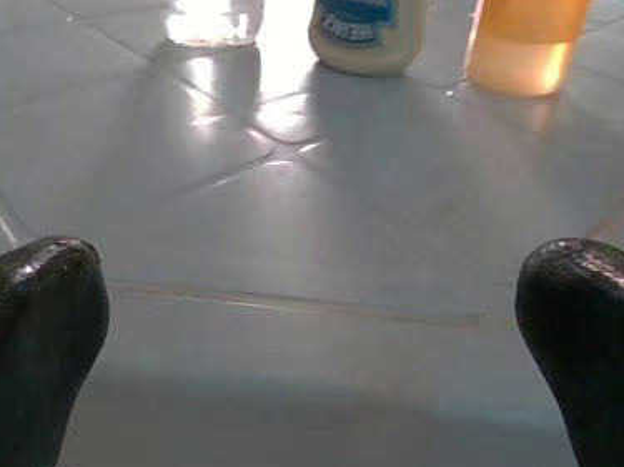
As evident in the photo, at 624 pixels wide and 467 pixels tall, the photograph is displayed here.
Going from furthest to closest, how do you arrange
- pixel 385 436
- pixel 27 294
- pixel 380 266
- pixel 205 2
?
pixel 205 2
pixel 380 266
pixel 385 436
pixel 27 294

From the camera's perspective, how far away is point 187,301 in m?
0.20

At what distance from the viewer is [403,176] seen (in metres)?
0.27

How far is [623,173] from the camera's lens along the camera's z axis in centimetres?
29.3

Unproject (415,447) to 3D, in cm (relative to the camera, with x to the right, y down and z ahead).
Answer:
(2.5, 5.3, 16.9)

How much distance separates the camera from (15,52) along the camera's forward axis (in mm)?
357

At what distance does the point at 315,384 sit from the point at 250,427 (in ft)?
0.07

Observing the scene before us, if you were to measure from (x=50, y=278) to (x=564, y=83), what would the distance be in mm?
351

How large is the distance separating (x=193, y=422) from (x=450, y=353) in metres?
0.07

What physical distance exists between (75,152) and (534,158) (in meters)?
0.19

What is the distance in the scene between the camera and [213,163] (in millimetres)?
267

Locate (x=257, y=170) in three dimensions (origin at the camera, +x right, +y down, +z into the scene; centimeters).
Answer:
(-2.2, -2.5, 26.5)

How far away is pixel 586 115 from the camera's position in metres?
0.34

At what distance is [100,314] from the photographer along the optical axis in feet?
0.34

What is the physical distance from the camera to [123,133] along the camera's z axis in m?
0.28

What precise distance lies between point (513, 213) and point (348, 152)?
0.07 meters

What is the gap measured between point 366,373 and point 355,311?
0.02 m

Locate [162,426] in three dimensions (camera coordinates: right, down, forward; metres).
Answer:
(-0.039, 0.050, 0.173)

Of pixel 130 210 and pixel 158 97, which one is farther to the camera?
pixel 158 97

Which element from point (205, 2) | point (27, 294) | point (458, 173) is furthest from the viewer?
point (205, 2)

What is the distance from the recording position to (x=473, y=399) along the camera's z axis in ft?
0.57

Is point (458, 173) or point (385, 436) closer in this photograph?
point (385, 436)

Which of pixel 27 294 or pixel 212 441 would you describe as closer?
pixel 27 294
